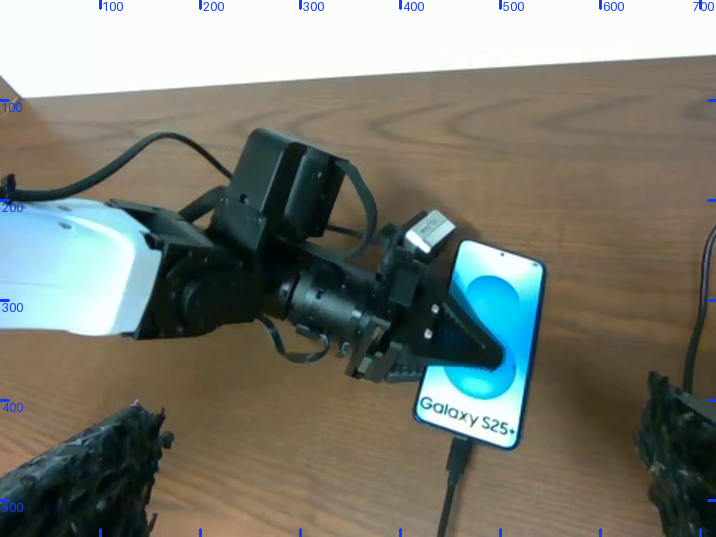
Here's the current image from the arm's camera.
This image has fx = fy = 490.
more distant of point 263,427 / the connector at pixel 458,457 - Point 263,427
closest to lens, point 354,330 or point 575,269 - Point 354,330
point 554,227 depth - 41.9 centimetres
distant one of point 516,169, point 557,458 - Point 516,169
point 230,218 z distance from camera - 28.2 centimetres
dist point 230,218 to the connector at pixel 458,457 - 22.0 centimetres
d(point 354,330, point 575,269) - 20.1 centimetres
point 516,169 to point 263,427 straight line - 33.3 centimetres
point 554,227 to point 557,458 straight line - 19.8 centimetres
